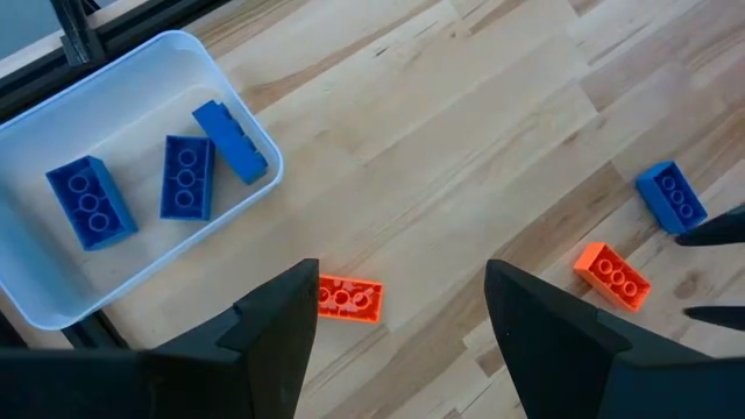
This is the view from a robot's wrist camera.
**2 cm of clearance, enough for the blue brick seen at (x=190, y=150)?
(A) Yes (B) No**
(B) No

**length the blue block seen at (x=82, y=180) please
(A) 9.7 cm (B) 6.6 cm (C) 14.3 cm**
(B) 6.6 cm

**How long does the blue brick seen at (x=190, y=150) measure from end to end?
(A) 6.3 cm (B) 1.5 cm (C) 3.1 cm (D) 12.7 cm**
(A) 6.3 cm

